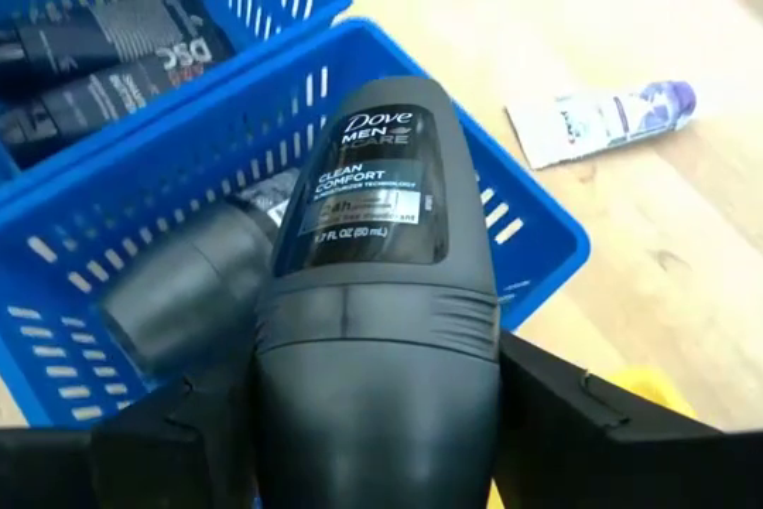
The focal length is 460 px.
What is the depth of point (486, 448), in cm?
7.6
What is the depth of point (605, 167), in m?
0.219
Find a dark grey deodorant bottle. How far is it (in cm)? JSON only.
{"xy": [377, 361], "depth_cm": 7.1}
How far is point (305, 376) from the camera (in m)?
0.074
